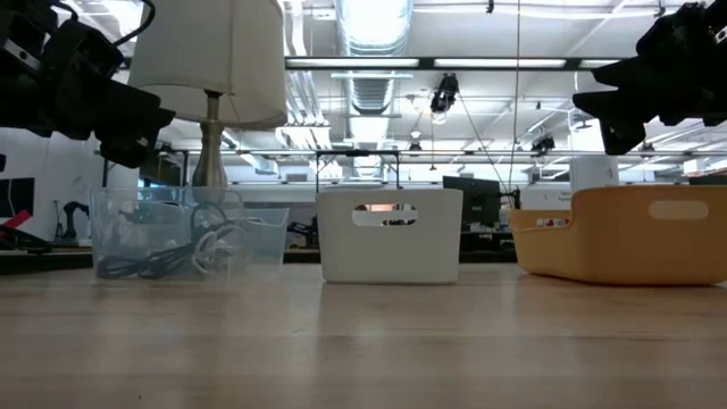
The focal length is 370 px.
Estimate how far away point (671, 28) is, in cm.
37.3
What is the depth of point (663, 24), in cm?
37.9
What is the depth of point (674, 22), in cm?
36.9
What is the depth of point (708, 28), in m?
0.353
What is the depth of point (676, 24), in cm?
36.8
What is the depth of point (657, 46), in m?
0.393
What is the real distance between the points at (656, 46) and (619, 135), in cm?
9.8
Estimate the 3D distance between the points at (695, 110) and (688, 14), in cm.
9.5
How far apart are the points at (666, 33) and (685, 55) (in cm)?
7.6
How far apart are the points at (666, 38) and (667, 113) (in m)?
0.077
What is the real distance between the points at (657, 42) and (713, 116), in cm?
9.5
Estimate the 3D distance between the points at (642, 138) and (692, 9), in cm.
12.7
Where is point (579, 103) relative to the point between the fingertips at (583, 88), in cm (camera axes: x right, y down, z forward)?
0.5, 1.2, 1.4
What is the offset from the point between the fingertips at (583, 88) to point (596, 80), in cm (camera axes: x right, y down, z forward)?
0.0, -0.1, -2.1
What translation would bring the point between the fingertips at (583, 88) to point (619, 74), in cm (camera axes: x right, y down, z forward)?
1.8, -0.4, -2.7
